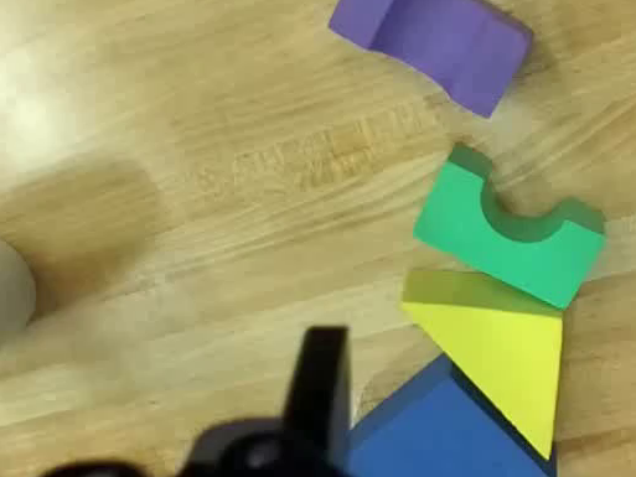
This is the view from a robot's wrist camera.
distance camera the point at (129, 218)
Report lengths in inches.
18.2 in
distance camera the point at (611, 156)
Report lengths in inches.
15.4 in
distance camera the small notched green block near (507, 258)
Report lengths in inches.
14.9 in
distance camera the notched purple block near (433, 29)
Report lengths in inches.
14.6 in
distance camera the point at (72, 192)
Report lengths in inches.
18.3 in
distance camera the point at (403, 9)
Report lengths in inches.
14.5 in
